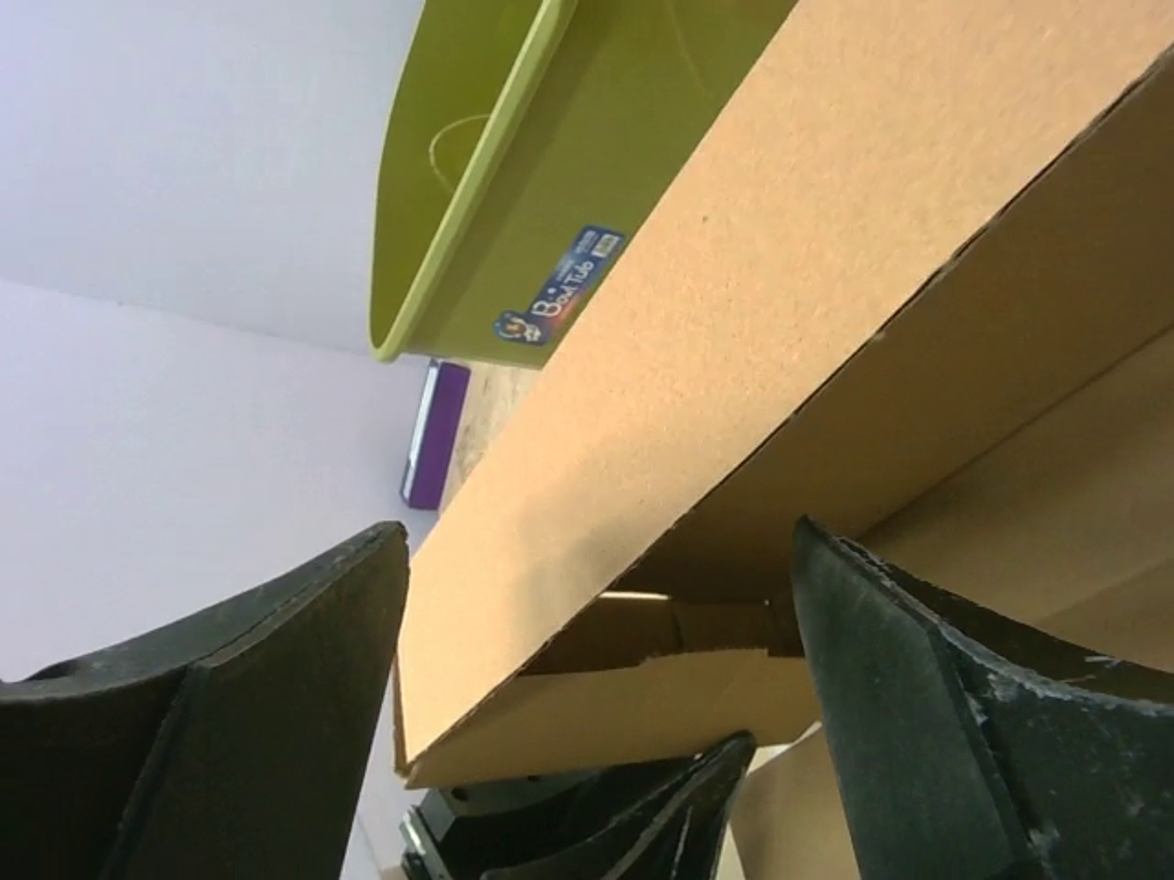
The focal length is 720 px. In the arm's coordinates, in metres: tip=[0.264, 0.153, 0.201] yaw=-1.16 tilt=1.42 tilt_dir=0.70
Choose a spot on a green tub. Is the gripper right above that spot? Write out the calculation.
Green tub: at (547, 118)
Going straight down, the gripper lands at: (626, 542)
Offset right in the picture ≈ -0.107 m
Offset up in the picture ≈ 0.227 m
Picture right, in the arm's axes = (cos(yaw), sin(yaw)) = (cos(-1.16), sin(-1.16)) = (0.399, -0.917)
Picture up, in the arm's axes = (-sin(yaw), cos(yaw)) = (0.917, 0.399)
Move = offset right × picture right + offset up × picture up = -0.107 × (0.399, -0.917) + 0.227 × (0.917, 0.399) = (0.165, 0.189) m
Goal = tip + move = (0.264, 0.153) + (0.165, 0.189) = (0.429, 0.342) m
Length of the move = √(0.165² + 0.189²) = 0.251 m
Lined up (within 0.02 m)? 0.251 ≥ 0.02, so no
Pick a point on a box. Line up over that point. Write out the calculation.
Box: at (907, 246)
Going straight down, the gripper lands at: (626, 542)
Offset right in the picture ≈ 0.072 m
Offset up in the picture ≈ 0.031 m
Picture right, in the arm's axes = (cos(yaw), sin(yaw)) = (cos(-1.16), sin(-1.16)) = (0.399, -0.917)
Picture up, in the arm's axes = (-sin(yaw), cos(yaw)) = (0.917, 0.399)
Move = offset right × picture right + offset up × picture up = 0.072 × (0.399, -0.917) + 0.031 × (0.917, 0.399) = (0.057, -0.054) m
Goal = tip + move = (0.264, 0.153) + (0.057, -0.054) = (0.321, 0.099) m
Length of the move = √(0.057² + (-0.054)²) = 0.079 m
Lined up before the move (within 0.02 m)? 0.079 ≥ 0.02, so no
